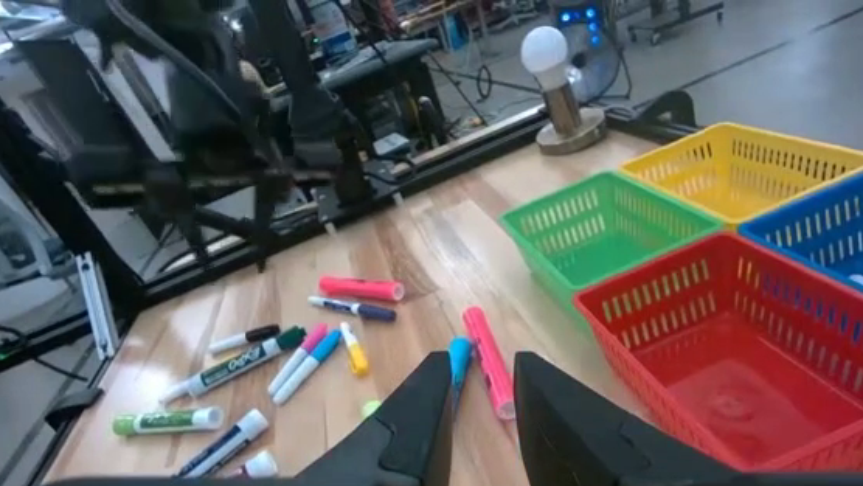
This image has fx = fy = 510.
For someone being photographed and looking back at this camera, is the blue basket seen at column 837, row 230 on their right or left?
left
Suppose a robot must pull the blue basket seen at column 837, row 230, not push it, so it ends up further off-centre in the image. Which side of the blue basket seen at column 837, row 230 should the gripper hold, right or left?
right
